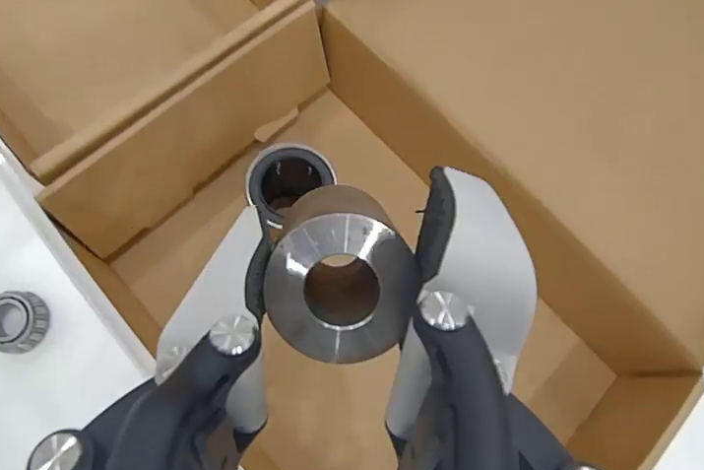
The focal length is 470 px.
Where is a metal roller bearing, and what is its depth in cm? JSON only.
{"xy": [11, 320], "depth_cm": 28.9}
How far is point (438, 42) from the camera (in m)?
0.273
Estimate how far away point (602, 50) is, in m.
0.244
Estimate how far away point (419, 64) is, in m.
0.278
